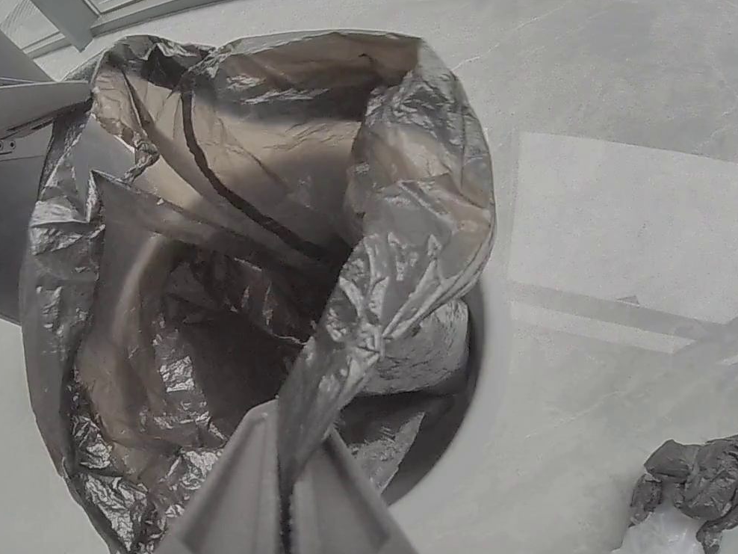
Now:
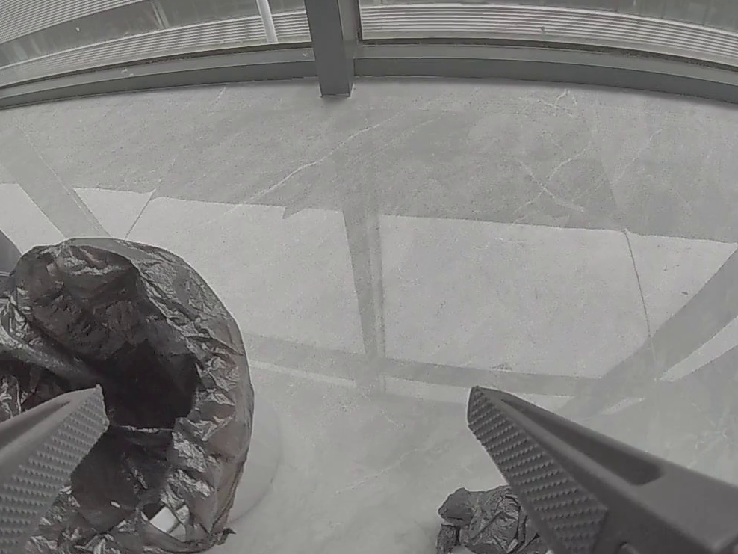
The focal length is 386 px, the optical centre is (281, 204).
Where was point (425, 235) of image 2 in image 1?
[619, 142]
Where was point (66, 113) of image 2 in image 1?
[178, 27]
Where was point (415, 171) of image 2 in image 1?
[598, 68]
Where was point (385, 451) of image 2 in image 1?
[583, 391]
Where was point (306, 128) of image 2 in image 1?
[461, 20]
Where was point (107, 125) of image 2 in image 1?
[226, 34]
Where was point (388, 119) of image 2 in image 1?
[556, 8]
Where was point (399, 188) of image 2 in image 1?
[583, 86]
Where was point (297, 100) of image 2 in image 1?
out of view
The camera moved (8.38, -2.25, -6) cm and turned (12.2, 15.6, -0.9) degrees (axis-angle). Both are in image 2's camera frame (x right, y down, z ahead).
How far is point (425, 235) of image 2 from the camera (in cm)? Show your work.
In image 1: (619, 142)
Lens distortion: too large to triangulate
Depth by eye: about 53.1 cm
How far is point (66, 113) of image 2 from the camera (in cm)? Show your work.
In image 1: (178, 27)
Lens distortion: too large to triangulate
Depth by eye: about 110.7 cm
